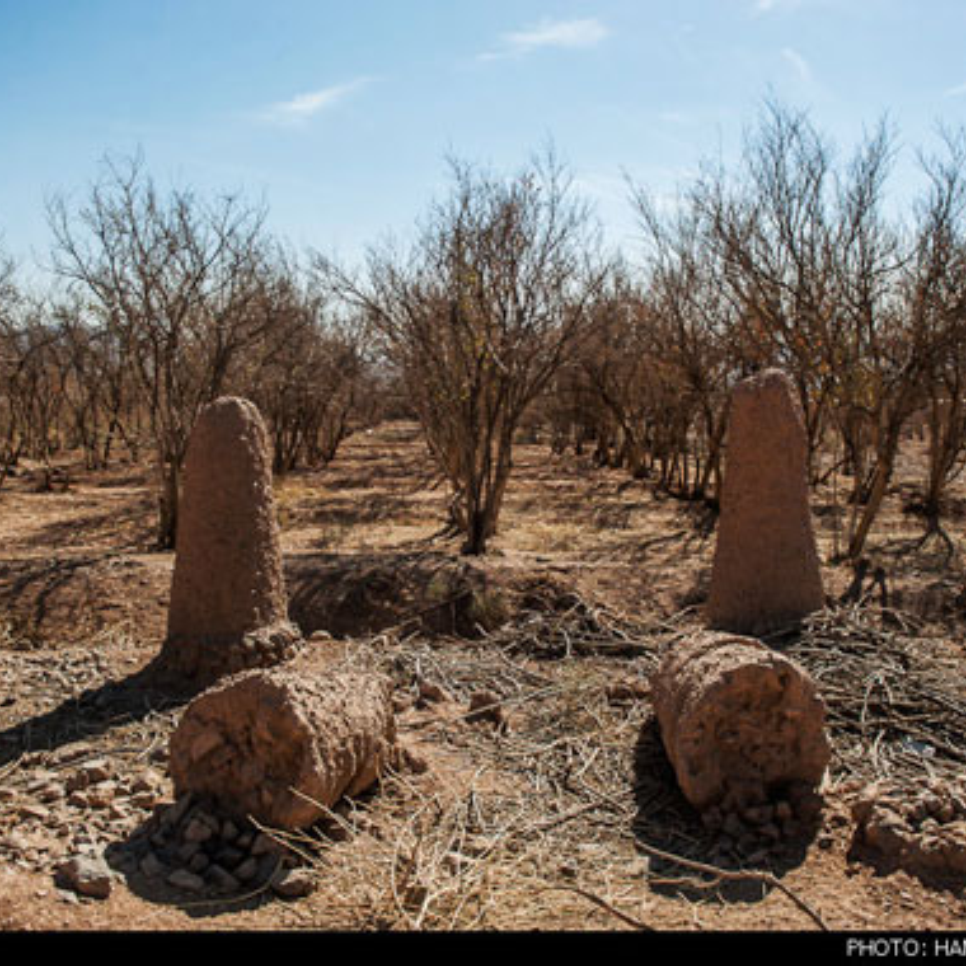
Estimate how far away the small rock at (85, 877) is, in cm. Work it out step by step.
Edge pixels: (53, 877), (116, 877)
Real size ≈ 23.7 cm
Size in pixels = 116 - 53 = 63 px
Focal length ≈ 910 px
Distance = focal length · real size / size in pixels = 910 · 23.7 / 63 = 342.3 cm
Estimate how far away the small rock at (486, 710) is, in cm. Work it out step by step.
Edge pixels: (466, 717), (505, 717)
Real size ≈ 24.3 cm
Size in pixels = 505 - 466 = 39 px
Distance = focal length · real size / size in pixels = 910 · 24.3 / 39 = 567.0 cm
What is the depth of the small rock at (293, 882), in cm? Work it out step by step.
Edge pixels: (271, 890), (315, 878)
Real size ≈ 18.1 cm
Size in pixels = √((315 - 271)² + (890 - 878)²) = 46 px
Distance = focal length · real size / size in pixels = 910 · 18.1 / 46 = 358.1 cm
